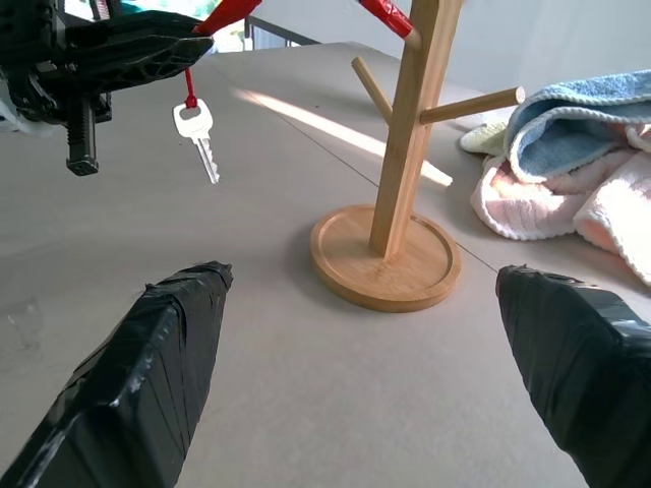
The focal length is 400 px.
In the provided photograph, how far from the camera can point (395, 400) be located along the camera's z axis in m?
0.24

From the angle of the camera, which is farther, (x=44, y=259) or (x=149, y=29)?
(x=44, y=259)

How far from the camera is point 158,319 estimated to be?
0.07m

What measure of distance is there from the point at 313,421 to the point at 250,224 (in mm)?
191

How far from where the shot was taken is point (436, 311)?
29.8 cm

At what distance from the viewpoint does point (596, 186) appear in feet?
1.31

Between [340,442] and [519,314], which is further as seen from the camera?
[340,442]

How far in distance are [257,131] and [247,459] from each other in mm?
409

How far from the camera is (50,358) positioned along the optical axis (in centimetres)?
24.1

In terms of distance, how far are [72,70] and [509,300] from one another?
24.3 cm

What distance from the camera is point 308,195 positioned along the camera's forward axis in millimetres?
409

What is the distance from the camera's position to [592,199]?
36.9 cm

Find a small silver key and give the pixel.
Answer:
[196, 129]

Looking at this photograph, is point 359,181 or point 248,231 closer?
point 248,231

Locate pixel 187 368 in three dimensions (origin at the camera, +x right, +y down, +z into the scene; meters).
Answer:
(-0.025, 0.023, 0.074)

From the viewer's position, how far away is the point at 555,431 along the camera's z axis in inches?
2.99

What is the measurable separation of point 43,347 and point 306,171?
0.963ft

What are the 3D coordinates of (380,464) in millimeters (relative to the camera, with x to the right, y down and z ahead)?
(32, 116, 209)
